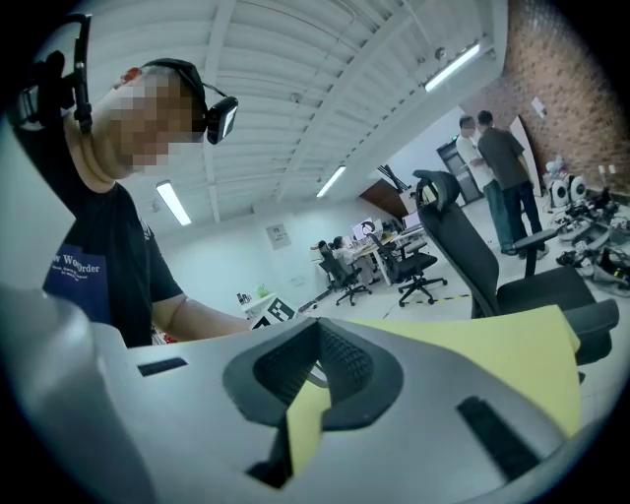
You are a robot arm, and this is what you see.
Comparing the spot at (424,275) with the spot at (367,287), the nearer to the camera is the spot at (424,275).
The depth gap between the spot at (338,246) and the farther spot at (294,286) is 0.60 metres.
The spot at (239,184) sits 2.65 metres from the camera.
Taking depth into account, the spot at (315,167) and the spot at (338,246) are 1.99 metres apart.
